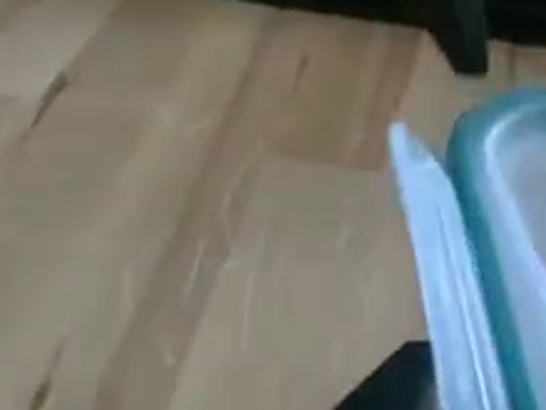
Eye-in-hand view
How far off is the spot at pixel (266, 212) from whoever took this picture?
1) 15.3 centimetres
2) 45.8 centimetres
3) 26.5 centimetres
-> 3
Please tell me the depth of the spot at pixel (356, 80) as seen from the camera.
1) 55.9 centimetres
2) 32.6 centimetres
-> 2
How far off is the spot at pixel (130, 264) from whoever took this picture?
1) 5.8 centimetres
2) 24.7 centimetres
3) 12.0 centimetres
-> 2
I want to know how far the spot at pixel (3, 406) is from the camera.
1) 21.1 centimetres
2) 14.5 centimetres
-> 1
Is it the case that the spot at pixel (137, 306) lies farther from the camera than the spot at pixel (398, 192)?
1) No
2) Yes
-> 1
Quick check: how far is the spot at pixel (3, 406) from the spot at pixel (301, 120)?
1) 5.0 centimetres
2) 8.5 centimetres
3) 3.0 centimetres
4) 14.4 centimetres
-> 4
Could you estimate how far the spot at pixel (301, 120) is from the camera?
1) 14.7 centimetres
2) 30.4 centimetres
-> 2
